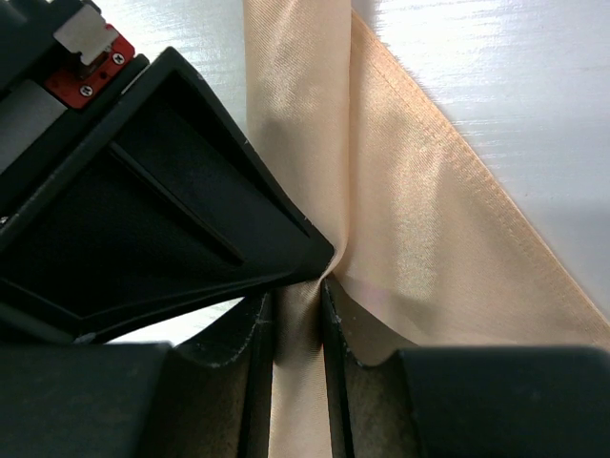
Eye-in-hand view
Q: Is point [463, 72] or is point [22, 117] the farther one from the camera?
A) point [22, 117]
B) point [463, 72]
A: B
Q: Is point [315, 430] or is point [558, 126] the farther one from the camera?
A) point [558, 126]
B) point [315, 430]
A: B
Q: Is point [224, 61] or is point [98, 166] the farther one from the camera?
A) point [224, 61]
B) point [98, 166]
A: A
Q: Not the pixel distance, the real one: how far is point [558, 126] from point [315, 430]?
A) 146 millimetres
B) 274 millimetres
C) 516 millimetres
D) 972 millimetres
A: A
